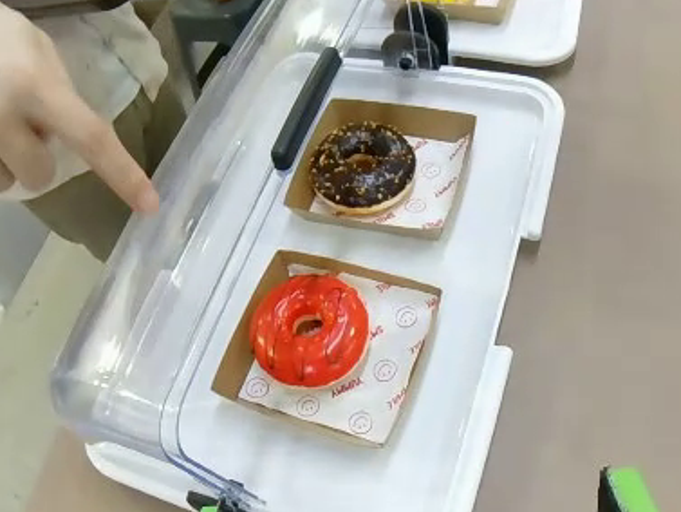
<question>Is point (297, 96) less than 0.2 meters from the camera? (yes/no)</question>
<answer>No.</answer>
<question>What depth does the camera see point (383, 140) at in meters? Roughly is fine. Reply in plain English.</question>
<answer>Relative to the camera, point (383, 140) sits at a depth of 0.57 meters.</answer>
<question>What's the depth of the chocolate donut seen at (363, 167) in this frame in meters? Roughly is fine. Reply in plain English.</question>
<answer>The photo places the chocolate donut seen at (363, 167) at a depth of 0.56 meters.</answer>
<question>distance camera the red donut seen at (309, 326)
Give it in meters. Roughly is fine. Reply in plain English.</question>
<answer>Along the camera's viewing axis, the red donut seen at (309, 326) is 0.51 meters out.</answer>
